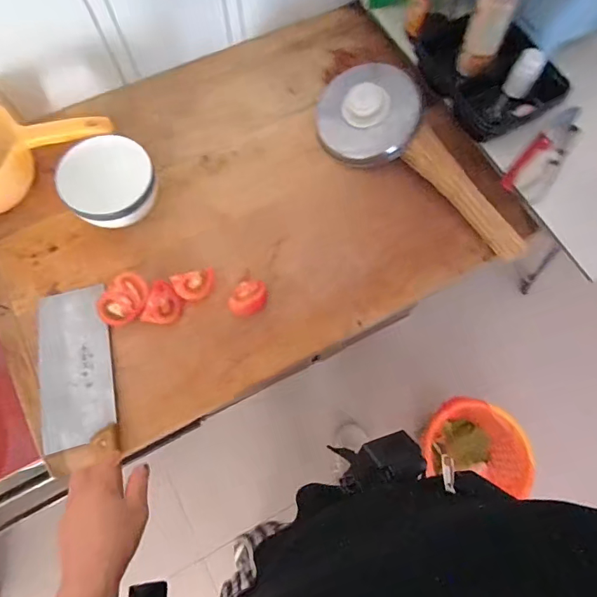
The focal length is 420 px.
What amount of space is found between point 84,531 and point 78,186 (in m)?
0.421

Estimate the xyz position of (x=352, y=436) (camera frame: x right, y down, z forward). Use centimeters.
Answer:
(15.8, 40.4, 124.2)

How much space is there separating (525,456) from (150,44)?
119.1 cm

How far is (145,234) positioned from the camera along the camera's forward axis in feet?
2.094

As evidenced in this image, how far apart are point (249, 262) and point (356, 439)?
0.794 m

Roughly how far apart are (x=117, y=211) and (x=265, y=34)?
49.7 centimetres

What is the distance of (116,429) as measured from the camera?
0.541 m

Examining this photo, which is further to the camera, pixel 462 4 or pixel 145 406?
pixel 462 4

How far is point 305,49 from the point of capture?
2.651 ft

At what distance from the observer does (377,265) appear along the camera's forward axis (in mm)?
639

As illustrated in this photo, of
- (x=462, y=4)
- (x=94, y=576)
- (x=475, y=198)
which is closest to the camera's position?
(x=94, y=576)

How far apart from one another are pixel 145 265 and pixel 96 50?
0.365m

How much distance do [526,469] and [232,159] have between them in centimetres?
98.9

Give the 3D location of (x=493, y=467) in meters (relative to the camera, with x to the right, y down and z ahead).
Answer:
(0.546, 0.474, 1.182)

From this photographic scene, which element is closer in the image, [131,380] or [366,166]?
[131,380]

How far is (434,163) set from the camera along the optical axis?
2.161 ft

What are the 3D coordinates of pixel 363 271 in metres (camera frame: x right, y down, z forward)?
(0.098, -0.041, 0.636)

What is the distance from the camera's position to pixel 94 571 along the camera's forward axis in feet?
1.154

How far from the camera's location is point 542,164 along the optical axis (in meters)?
0.651

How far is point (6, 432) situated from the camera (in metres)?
0.819

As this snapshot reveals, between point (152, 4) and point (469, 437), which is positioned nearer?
point (152, 4)

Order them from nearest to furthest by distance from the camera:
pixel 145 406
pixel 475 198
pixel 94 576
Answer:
1. pixel 94 576
2. pixel 145 406
3. pixel 475 198

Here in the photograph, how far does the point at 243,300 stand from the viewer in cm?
58.2
